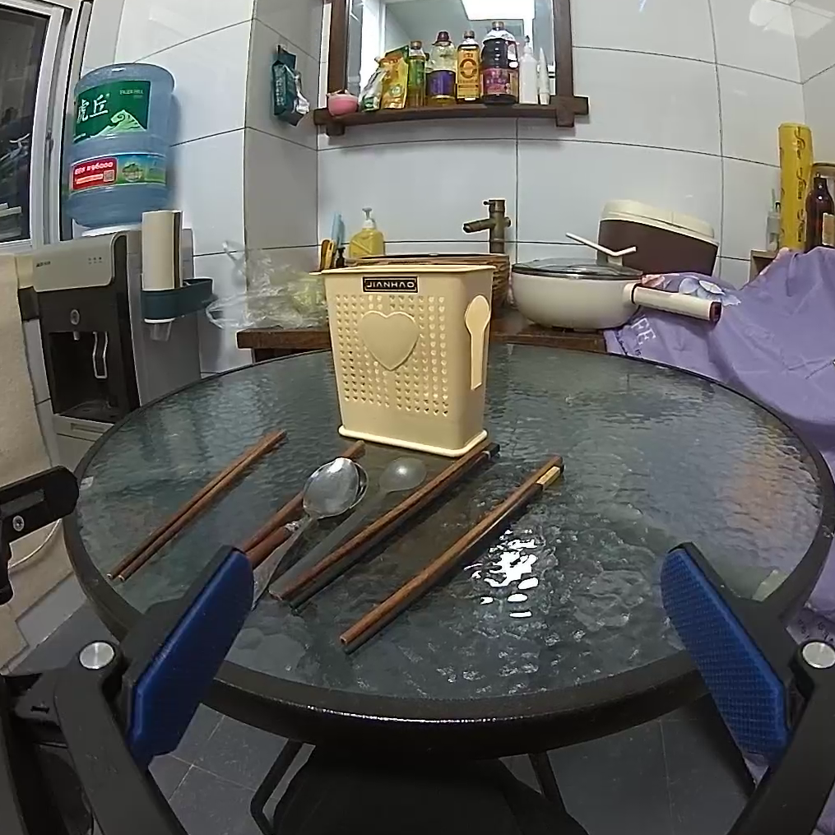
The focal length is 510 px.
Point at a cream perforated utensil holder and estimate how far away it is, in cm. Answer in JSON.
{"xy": [410, 387], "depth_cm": 42.8}
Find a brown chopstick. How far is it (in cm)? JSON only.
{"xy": [547, 473], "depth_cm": 38.5}
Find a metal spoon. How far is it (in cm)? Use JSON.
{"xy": [332, 488], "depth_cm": 33.7}
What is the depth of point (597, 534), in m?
0.312
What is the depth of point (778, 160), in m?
1.143
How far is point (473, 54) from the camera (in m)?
1.141
